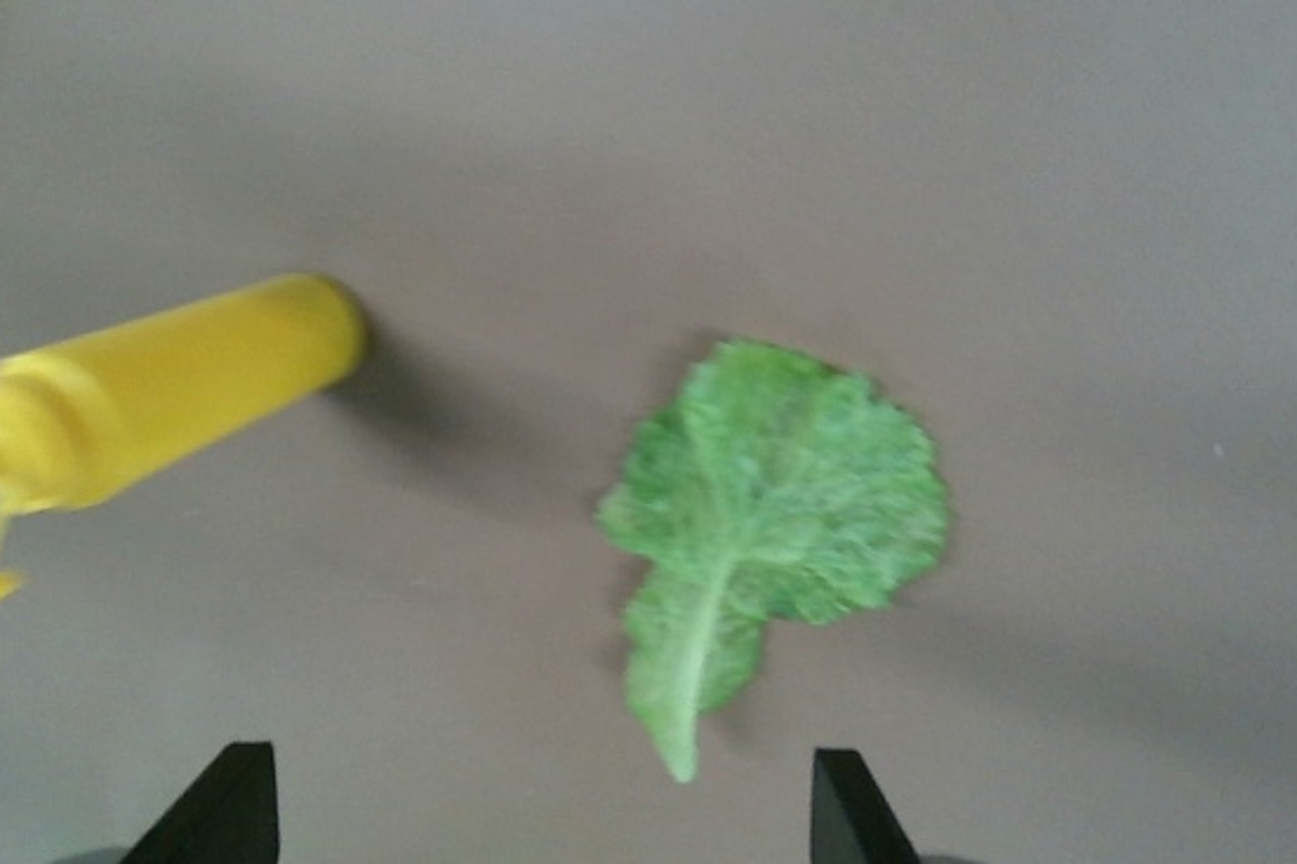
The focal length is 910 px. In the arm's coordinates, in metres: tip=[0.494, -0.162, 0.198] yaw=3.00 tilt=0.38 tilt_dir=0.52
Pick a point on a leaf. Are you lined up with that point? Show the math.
Leaf: at (782, 493)
Spot straight below the gripper: (722, 447)
Offset right in the picture ≈ 0.021 m
Offset up in the picture ≈ -0.016 m
Picture right, in the arm's axes = (cos(yaw), sin(yaw)) = (cos(3.00), sin(3.00)) = (-0.990, 0.141)
Picture up, in the arm's axes = (-sin(yaw), cos(yaw)) = (-0.141, -0.990)
Move = offset right · picture right + offset up · picture up = 0.021 · (-0.990, 0.141) + (-0.016) · (-0.141, -0.990) = (-0.019, 0.019) m
Target = tip + move = (0.494, -0.162) + (-0.019, 0.019) = (0.475, -0.143) m
Length of the move = √((-0.019)² + 0.019²) = 0.027 m
Lined up (within 0.02 m)? 0.027 ≥ 0.02, so no
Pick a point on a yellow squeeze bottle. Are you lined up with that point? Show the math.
Yellow squeeze bottle: at (67, 422)
Spot straight below the gripper: (722, 447)
Offset right in the picture ≈ -0.159 m
Offset up in the picture ≈ 0.034 m
Picture right, in the arm's axes = (cos(yaw), sin(yaw)) = (cos(3.00), sin(3.00)) = (-0.990, 0.141)
Picture up, in the arm's axes = (-sin(yaw), cos(yaw)) = (-0.141, -0.990)
Move = offset right · picture right + offset up · picture up = -0.159 · (-0.990, 0.141) + 0.034 · (-0.141, -0.990) = (0.153, -0.056) m
Target = tip + move = (0.494, -0.162) + (0.153, -0.056) = (0.647, -0.218) m
Length of the move = √(0.153² + (-0.056)²) = 0.163 m
Lined up (within 0.02 m)? 0.163 ≥ 0.02, so no
